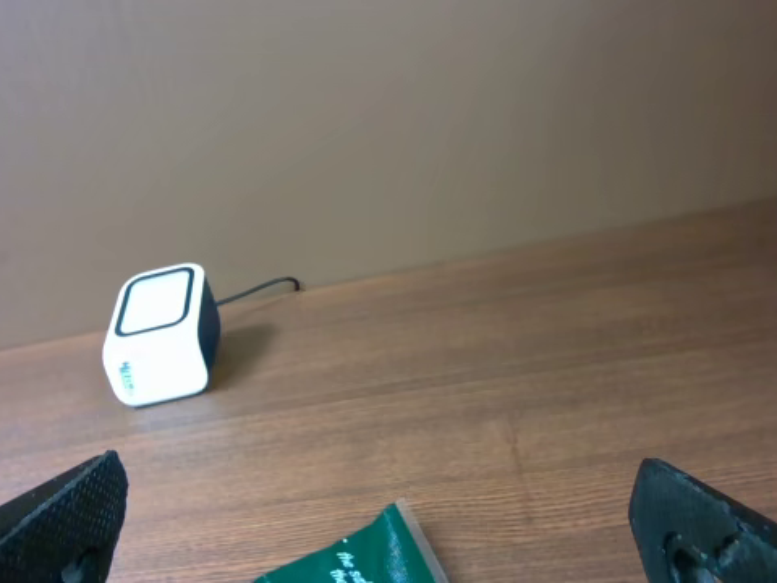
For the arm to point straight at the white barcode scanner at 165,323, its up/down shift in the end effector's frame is 15 centimeters down.
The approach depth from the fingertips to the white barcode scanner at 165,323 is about 35 centimeters.
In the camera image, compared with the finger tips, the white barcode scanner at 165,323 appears higher.
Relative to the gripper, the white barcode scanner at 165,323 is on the left.
